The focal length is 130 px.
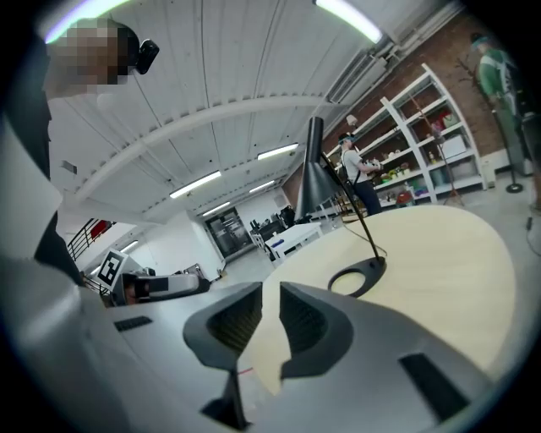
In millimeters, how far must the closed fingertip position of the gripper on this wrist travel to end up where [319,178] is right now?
287

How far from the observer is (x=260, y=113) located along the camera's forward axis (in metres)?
1.981

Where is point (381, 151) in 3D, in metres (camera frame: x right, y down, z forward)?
(2.475, -1.531, 2.152)

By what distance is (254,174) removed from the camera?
14.950ft

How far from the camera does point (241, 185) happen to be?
490.3cm

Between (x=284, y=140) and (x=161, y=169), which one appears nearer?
(x=161, y=169)

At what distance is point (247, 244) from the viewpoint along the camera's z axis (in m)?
4.800

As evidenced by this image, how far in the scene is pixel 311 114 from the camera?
2.343 metres

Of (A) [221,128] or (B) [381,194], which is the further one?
(B) [381,194]

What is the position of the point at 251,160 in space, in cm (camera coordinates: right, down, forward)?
(-61.9, -177.6, 359.4)

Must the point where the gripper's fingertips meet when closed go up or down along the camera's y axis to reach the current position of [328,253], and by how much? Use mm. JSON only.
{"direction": "down", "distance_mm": 132}

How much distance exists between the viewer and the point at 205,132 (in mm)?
1801

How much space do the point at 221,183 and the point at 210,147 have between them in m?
1.796

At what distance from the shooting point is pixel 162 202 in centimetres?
287.2

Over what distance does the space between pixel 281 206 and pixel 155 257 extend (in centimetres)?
485.5

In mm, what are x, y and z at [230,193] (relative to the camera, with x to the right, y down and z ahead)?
(-1599, -1003, 4694)

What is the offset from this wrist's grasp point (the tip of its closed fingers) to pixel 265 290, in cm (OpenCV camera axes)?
(-2.5, 30.9, 49.4)

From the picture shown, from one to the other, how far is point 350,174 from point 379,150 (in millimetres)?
1736

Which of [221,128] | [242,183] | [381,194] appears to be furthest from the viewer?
[242,183]

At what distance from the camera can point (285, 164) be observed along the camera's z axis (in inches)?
187.45

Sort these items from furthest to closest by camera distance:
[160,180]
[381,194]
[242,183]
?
[242,183] > [381,194] > [160,180]

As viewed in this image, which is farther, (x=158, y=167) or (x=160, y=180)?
(x=160, y=180)

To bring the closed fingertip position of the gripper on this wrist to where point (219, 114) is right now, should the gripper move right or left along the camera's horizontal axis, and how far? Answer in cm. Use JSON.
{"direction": "left", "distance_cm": 73.9}

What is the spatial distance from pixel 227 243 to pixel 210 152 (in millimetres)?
3270

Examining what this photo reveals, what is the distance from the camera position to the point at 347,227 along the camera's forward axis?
33.18 inches

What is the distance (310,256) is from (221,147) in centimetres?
276.1

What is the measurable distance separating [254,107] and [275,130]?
1238 mm
